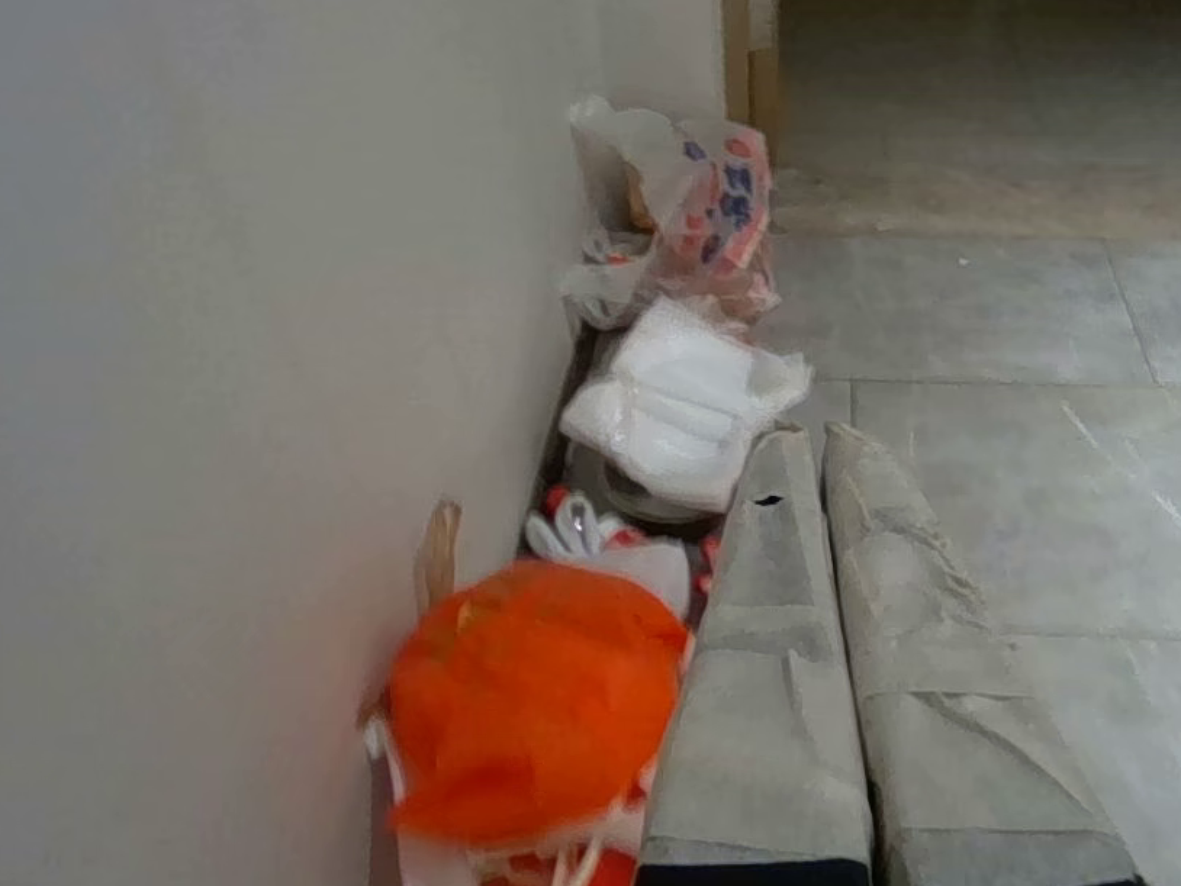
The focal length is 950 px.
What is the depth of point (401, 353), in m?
0.72
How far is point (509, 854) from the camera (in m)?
0.64
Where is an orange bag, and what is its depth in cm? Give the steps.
Position in the image: (536, 672)
Opposite edges: (502, 846), (558, 564)
Size in pixels = sqrt((558 - 502)**2 + (846 - 564)**2) = 288 px
True size ~ 20.2 cm
Distance from the camera = focal length * true size / size in pixels = 950 * 20.2 / 288 = 66.6 cm
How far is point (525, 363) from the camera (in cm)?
105.2
